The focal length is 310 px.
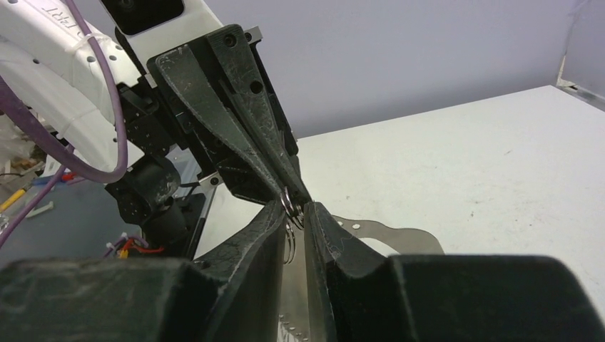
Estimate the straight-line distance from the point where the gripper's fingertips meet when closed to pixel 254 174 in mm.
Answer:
59

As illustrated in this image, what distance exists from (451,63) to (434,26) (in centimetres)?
9.2

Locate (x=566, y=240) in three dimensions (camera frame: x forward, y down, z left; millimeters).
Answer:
(351, 81, -305)

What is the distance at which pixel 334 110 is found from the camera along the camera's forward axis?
0.705 m

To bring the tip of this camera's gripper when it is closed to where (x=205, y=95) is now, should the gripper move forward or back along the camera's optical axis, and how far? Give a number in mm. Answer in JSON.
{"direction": "forward", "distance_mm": 31}

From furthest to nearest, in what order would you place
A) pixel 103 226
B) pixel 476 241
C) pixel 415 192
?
pixel 103 226
pixel 415 192
pixel 476 241

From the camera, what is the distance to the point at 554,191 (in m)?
0.411

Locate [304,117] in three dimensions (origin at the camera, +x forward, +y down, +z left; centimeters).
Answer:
(71.3, -12.1, -1.1)

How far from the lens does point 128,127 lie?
0.311 m

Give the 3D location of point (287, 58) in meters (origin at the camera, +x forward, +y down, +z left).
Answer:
(0.638, -0.232, 0.026)

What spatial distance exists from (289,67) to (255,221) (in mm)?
587

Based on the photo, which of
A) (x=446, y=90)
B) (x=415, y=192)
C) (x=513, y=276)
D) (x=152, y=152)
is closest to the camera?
(x=513, y=276)

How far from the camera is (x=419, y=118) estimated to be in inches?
25.56

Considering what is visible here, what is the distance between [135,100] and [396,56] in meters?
0.525

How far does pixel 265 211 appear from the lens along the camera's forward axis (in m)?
0.123

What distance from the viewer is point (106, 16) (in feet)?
1.872

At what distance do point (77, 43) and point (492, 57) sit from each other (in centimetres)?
71.8

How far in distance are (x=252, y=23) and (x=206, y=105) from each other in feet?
1.607

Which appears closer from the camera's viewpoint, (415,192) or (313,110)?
(415,192)

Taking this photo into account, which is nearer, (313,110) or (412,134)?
(412,134)

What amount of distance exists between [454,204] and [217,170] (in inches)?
14.02

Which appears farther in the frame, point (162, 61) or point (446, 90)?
point (446, 90)

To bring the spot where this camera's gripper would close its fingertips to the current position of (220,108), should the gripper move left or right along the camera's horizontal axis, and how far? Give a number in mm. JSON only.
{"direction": "left", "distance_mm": 44}

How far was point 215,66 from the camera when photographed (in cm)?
18.8

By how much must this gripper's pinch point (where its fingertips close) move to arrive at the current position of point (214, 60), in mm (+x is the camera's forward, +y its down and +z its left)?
(37, -85, 49)

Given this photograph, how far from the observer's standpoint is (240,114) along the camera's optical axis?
0.601 feet

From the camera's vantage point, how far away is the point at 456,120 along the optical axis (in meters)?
0.611
